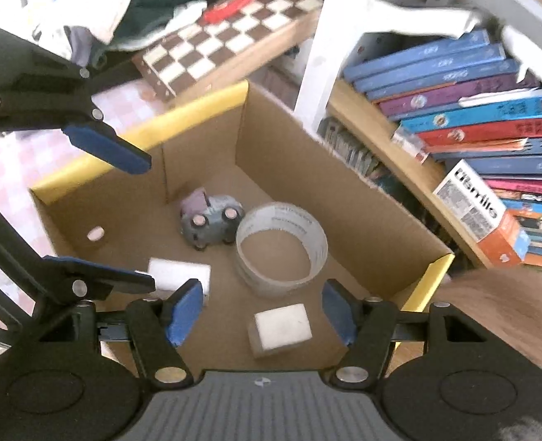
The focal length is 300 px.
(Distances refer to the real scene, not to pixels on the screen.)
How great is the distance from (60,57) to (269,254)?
0.812 ft

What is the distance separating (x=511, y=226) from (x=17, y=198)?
0.601 meters

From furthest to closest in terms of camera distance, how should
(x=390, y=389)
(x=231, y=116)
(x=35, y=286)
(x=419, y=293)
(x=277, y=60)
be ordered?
(x=277, y=60), (x=231, y=116), (x=419, y=293), (x=35, y=286), (x=390, y=389)

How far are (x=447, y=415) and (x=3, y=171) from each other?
18.68 inches

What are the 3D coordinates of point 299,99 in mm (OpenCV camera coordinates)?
(42, -171, 415)

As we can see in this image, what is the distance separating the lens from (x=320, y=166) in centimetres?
25.6

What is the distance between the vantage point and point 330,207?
0.273m

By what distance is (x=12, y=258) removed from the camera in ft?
0.258

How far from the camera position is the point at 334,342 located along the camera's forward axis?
26.9cm

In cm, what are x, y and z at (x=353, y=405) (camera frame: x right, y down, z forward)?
(1.5, 3.3, 4.6)

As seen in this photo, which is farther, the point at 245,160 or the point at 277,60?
the point at 277,60

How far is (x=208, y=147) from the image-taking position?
0.295m

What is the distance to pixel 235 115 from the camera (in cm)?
28.9

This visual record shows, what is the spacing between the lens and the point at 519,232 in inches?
11.47

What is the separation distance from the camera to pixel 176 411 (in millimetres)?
43

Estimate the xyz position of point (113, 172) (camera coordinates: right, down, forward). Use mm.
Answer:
(-125, -37, 220)

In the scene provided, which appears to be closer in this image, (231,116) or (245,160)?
(231,116)

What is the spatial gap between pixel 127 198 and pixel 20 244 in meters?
0.182

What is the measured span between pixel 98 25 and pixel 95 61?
60mm

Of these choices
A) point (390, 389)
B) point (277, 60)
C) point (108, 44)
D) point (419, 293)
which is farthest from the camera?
point (277, 60)

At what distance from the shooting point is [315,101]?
399 mm

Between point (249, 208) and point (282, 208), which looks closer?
point (282, 208)

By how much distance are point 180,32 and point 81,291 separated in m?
0.420
